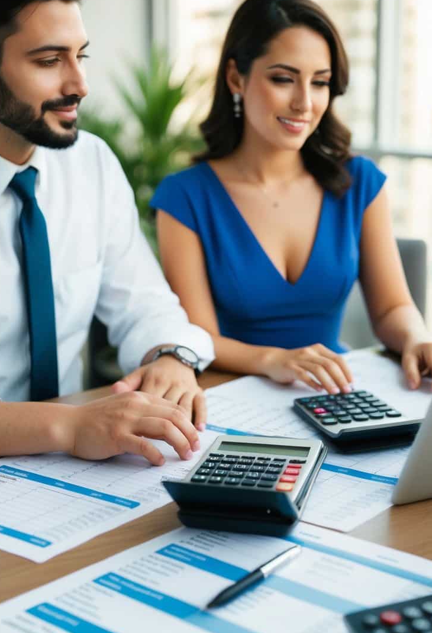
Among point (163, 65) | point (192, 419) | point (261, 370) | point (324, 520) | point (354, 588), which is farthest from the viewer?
point (163, 65)

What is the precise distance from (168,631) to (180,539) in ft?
0.58

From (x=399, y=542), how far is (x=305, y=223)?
126cm

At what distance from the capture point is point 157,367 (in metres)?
1.38

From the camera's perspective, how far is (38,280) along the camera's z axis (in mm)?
1436

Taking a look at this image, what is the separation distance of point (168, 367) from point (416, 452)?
21.3 inches

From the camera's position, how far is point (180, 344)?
4.86ft

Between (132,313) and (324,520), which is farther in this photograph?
(132,313)

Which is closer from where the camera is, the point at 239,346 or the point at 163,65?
the point at 239,346

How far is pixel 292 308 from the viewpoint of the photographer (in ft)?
6.62

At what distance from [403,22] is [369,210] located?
2.28 meters

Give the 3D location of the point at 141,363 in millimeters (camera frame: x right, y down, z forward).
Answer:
(-139, 88, 1521)

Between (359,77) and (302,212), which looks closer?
(302,212)

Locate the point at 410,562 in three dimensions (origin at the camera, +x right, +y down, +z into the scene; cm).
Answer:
(20, 25, 82)

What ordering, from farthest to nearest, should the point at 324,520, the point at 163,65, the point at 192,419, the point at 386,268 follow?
the point at 163,65
the point at 386,268
the point at 192,419
the point at 324,520

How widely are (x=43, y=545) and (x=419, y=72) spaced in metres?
3.67

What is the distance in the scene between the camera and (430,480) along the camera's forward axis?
3.17 feet

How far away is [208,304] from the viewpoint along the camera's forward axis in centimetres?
189

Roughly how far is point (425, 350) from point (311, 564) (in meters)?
0.78

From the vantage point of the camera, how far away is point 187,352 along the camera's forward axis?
1.45 meters

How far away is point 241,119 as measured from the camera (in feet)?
6.84

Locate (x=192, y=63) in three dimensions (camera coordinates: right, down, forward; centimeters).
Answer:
(-14, -149, 480)

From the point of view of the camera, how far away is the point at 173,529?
2.97 ft
